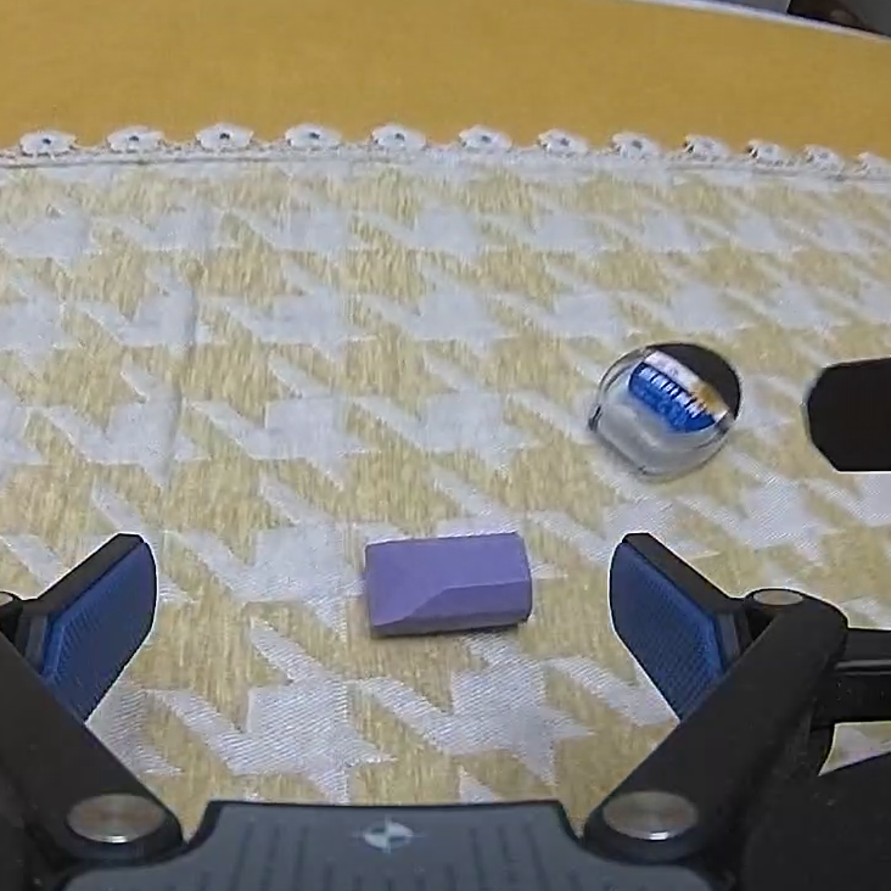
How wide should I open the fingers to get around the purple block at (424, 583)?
Around 2.2 centimetres.
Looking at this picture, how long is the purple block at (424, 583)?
Around 3.8 centimetres.
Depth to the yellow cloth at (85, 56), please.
Around 38.7 centimetres.
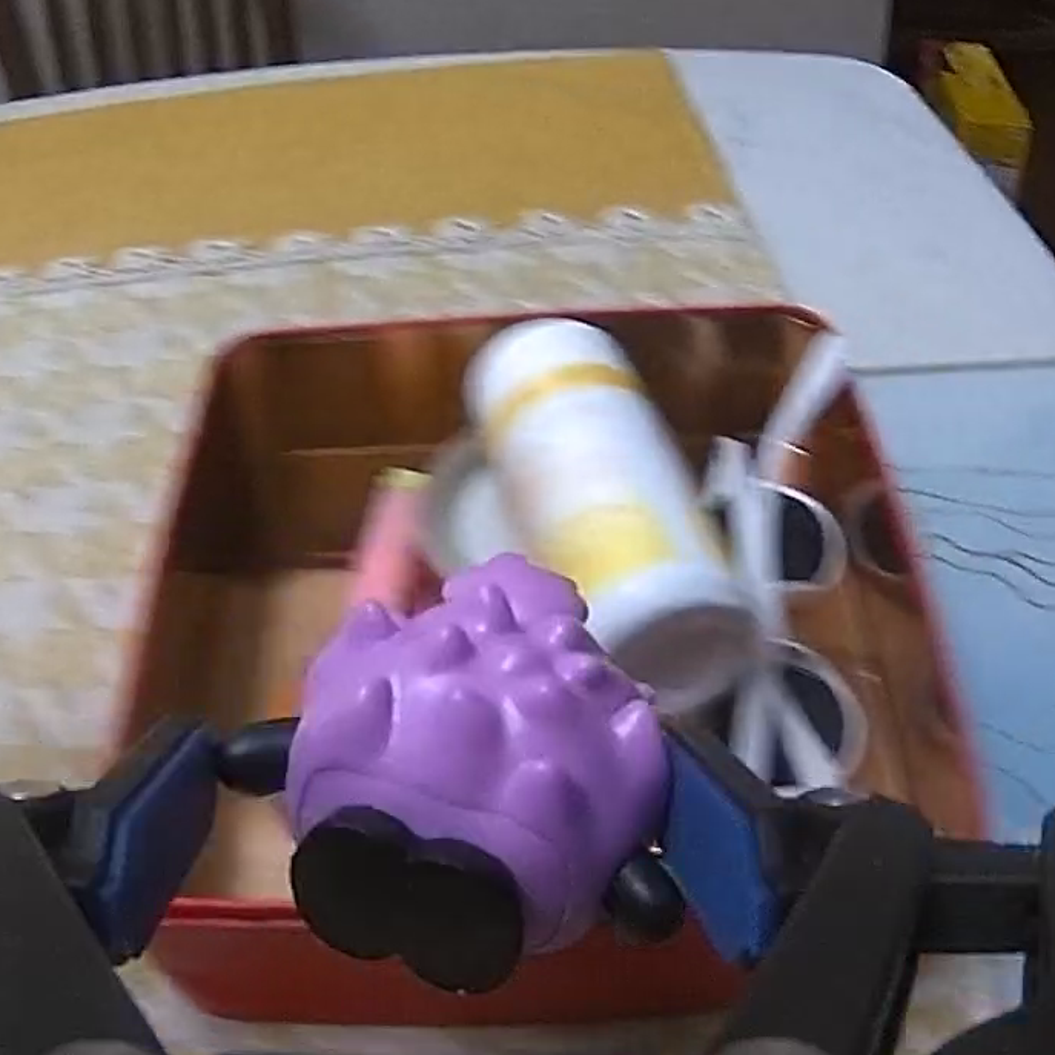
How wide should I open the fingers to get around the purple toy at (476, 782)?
Around 4.4 centimetres.
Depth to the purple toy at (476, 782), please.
Around 12.1 centimetres.
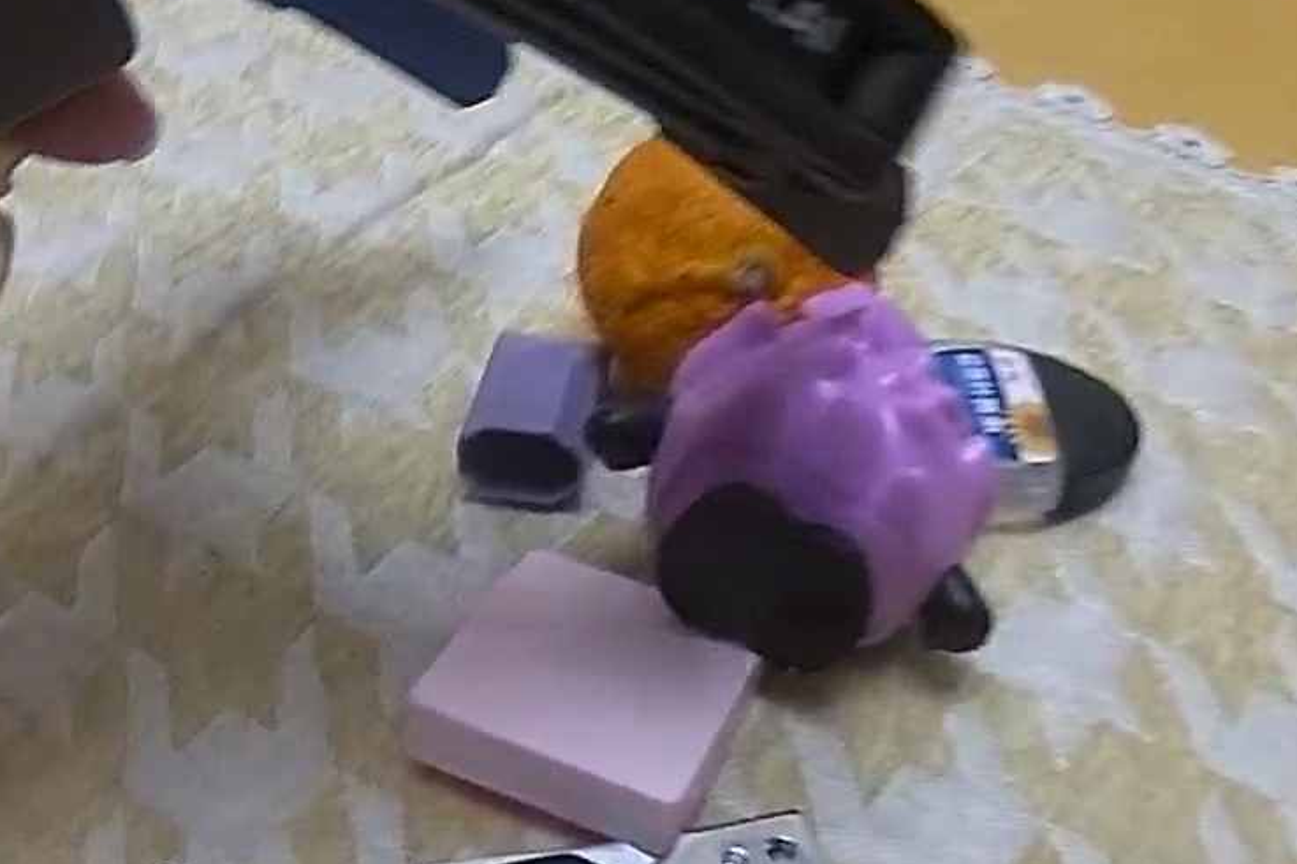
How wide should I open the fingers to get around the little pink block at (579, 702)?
Around 4.3 centimetres.
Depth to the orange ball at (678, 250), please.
Around 21.1 centimetres.
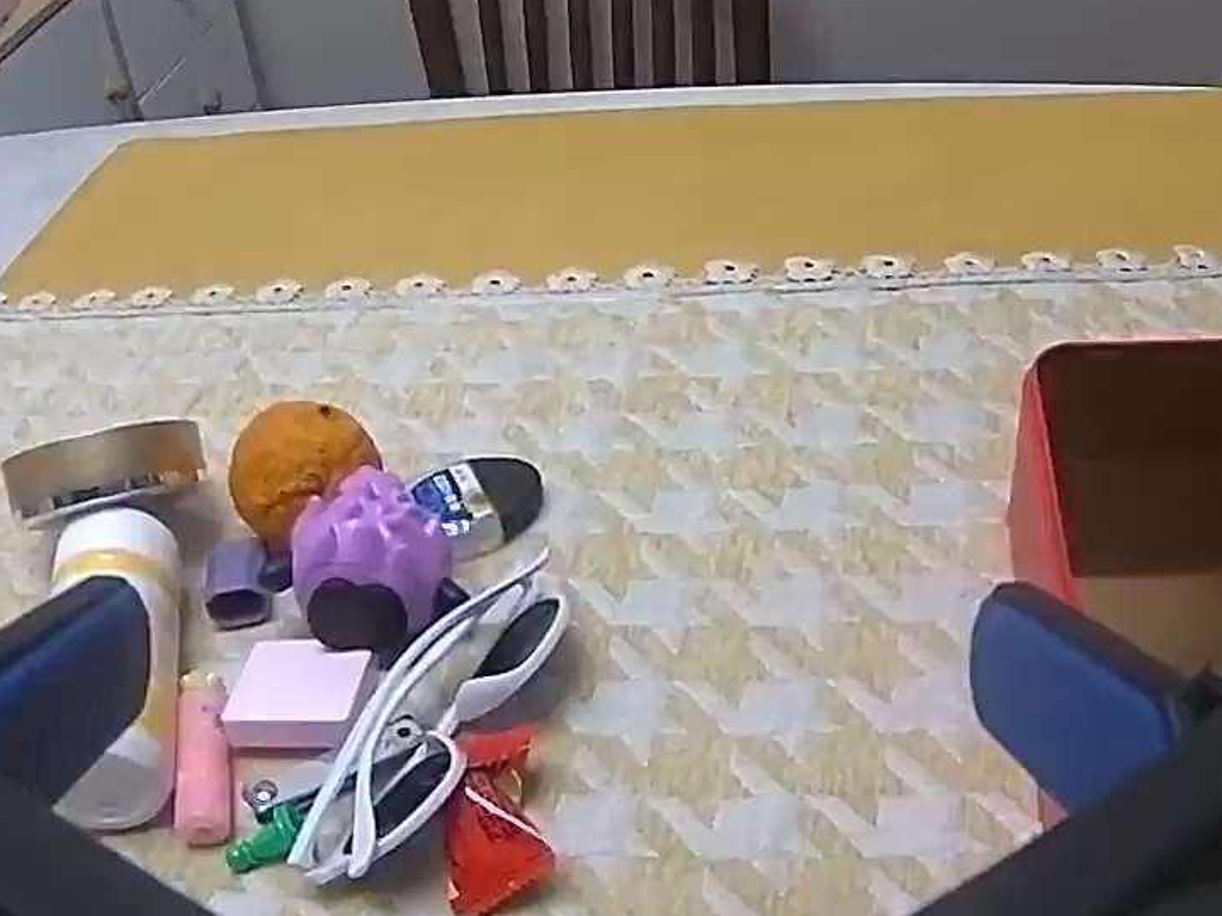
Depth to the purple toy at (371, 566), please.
Around 38.1 centimetres.
